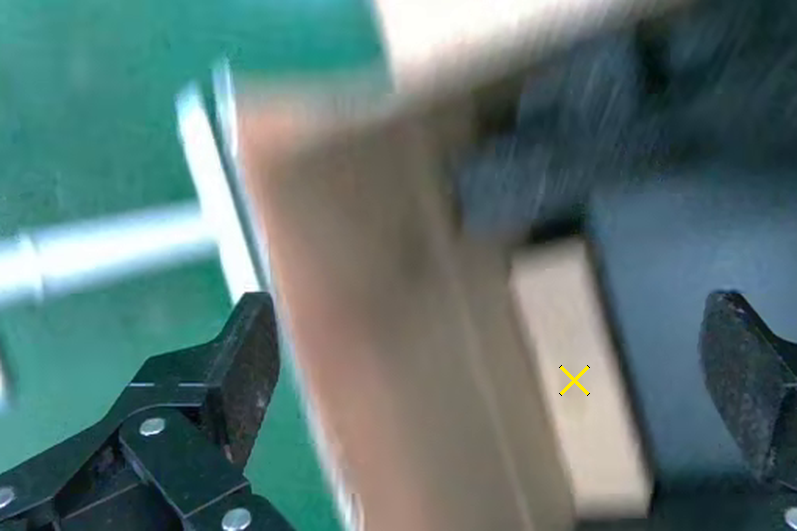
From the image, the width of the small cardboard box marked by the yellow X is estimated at 5.0 cm.
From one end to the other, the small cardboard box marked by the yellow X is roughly 18.8 cm.
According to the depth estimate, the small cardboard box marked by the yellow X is 43.3 cm from the camera.
